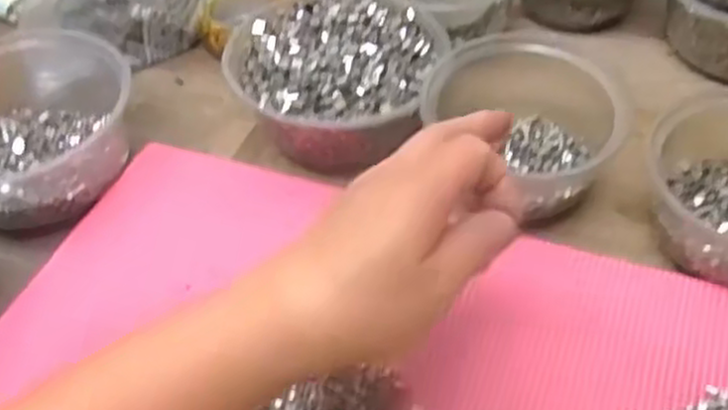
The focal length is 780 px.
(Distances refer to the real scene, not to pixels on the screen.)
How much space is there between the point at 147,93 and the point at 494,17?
252 millimetres

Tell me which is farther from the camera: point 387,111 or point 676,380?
point 387,111

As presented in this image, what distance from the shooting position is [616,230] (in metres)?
0.450

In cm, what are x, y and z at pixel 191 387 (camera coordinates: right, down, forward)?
(-5.8, 6.2, 26.3)

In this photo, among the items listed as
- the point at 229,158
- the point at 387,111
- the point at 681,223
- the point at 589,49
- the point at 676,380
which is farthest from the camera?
the point at 589,49

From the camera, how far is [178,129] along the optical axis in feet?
1.707

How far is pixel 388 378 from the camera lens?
37.1 centimetres

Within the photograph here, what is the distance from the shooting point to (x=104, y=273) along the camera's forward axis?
452 millimetres

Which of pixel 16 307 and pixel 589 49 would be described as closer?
pixel 16 307

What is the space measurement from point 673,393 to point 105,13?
460 millimetres

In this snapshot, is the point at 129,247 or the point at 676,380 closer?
the point at 676,380

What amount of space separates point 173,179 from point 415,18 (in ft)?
0.607

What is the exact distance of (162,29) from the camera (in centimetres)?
57.2

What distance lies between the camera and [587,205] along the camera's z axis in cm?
45.8

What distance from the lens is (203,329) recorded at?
10.78 inches

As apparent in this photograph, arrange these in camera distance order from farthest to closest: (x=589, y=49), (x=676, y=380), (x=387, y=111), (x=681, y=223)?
(x=589, y=49), (x=387, y=111), (x=681, y=223), (x=676, y=380)

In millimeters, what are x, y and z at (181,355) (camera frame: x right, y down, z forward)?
(-63, 52, 267)

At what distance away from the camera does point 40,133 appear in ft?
1.630

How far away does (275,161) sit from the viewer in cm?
51.5

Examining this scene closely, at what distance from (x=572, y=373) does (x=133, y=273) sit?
10.02 inches

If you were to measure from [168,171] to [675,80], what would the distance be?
0.345 meters

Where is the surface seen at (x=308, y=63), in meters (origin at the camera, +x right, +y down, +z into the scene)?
(-0.033, -0.085, 0.469)

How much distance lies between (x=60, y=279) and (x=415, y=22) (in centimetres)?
26.5
